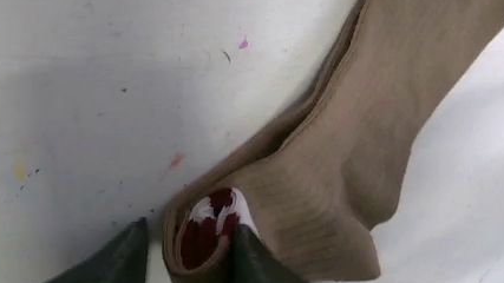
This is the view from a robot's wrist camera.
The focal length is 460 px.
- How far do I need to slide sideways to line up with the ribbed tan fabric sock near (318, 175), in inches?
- 1.9 in right
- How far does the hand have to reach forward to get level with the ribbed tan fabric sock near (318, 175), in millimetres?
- Around 33 mm
